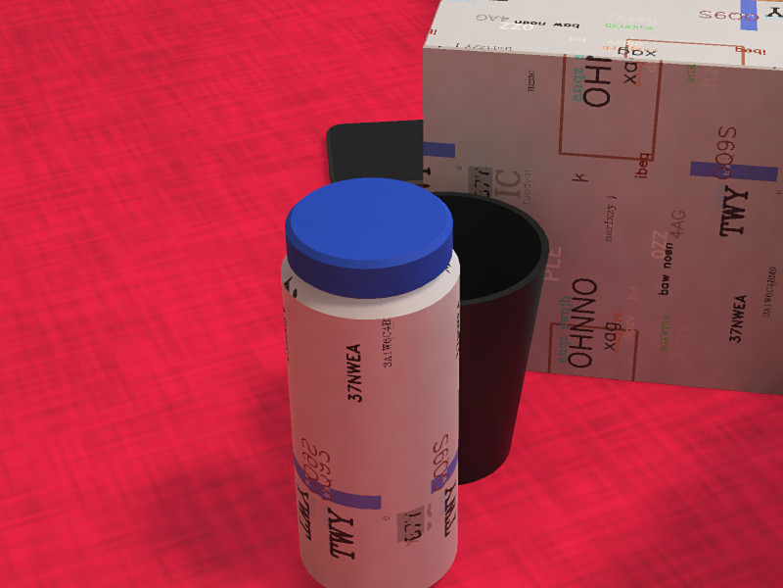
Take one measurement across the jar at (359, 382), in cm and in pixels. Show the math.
Actual size ≈ 5.9 cm
Opposite edges: (289, 382), (458, 382)
Size in the image = 458 - 289 = 169 px
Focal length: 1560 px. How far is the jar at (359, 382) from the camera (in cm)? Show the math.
Distance from the camera = focal length * actual size / size in the image = 1560 * 5.9 / 169 = 54.5 cm
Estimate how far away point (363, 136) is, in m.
0.864
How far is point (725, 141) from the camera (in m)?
0.617
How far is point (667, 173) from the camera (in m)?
0.630
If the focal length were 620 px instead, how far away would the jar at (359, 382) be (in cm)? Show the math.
Distance from the camera = focal length * actual size / size in the image = 620 * 5.9 / 169 = 21.6 cm
